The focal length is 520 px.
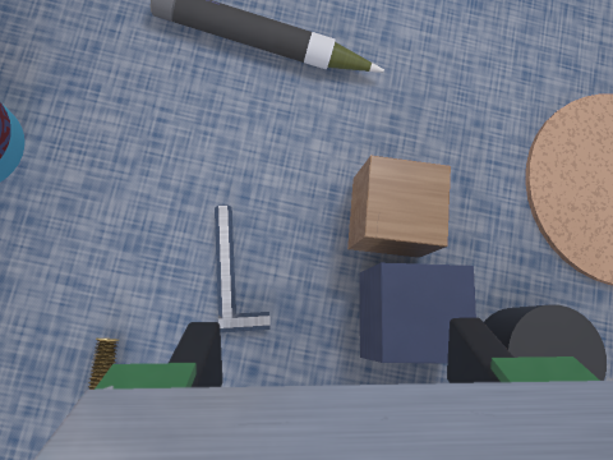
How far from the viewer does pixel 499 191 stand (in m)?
0.27

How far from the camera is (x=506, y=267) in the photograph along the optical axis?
0.845 ft

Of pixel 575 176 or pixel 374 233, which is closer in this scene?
pixel 374 233

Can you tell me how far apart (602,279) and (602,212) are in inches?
1.35

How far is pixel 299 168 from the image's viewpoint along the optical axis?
25.4 cm

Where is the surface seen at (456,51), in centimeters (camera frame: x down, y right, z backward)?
(-9.5, 8.0, -27.7)

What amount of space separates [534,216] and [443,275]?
83mm

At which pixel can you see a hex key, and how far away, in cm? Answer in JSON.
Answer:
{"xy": [227, 280], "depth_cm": 23.2}

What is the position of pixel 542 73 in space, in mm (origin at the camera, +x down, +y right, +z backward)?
(-85, 127, -281)

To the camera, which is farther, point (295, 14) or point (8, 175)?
point (295, 14)

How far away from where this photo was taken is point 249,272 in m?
0.24

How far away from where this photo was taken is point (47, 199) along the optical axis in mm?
236

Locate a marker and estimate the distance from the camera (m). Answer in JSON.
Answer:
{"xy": [261, 33], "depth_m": 0.249}

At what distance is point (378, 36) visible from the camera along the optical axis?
0.27 m

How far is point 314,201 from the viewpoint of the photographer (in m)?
0.25

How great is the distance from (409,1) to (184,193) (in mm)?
158

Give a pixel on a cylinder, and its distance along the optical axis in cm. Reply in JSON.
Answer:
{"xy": [549, 335], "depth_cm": 22.0}

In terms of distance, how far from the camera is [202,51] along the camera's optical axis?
0.26m

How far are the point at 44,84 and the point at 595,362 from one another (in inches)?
10.92

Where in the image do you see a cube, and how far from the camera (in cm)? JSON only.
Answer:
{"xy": [413, 309], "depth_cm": 20.8}
